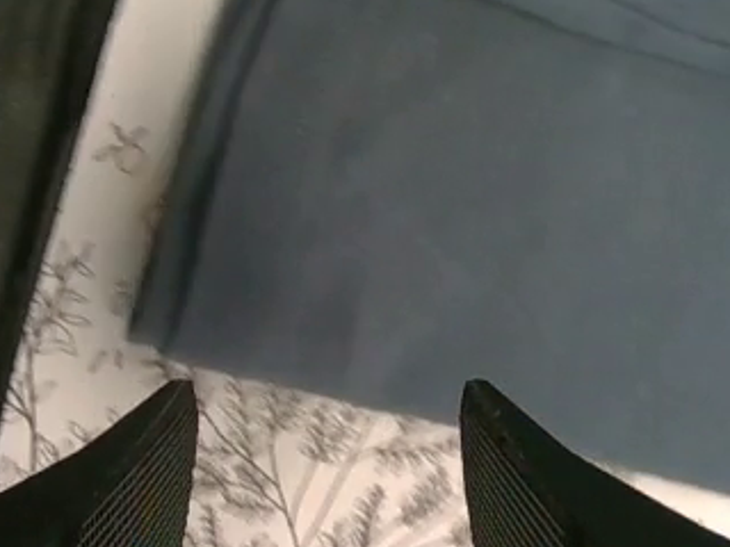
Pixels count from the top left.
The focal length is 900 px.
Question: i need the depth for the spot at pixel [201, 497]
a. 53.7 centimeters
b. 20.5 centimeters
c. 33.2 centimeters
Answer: b. 20.5 centimeters

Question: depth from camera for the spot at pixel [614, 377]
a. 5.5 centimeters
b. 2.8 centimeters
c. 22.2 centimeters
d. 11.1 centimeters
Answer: c. 22.2 centimeters

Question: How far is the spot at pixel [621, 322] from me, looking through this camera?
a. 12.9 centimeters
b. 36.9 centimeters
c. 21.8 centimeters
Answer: c. 21.8 centimeters

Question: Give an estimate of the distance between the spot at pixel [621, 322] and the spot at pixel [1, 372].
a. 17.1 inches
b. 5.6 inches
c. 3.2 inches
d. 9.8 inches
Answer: b. 5.6 inches

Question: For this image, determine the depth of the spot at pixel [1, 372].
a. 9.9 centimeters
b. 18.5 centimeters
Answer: b. 18.5 centimeters

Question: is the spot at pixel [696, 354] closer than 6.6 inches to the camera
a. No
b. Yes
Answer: a. No

